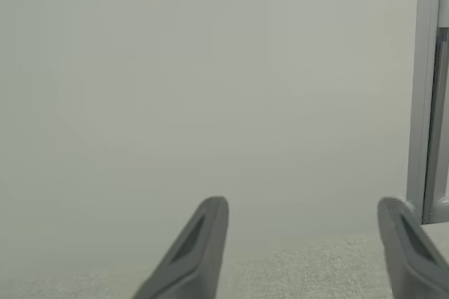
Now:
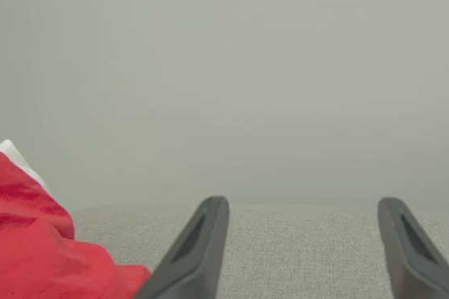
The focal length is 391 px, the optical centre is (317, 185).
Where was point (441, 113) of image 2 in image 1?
[343, 102]
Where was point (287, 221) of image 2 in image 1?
out of view
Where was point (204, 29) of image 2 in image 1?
out of view
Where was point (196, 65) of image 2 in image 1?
out of view
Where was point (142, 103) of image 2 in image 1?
out of view
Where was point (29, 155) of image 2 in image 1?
out of view
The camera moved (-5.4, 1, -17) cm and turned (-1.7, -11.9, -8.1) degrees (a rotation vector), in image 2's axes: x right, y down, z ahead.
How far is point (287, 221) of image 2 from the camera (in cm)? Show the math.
In image 1: out of view, so can't triangulate
Depth ≈ 41.5 cm
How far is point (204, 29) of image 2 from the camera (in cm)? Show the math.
In image 1: out of view, so can't triangulate
Depth ≈ 63.0 cm
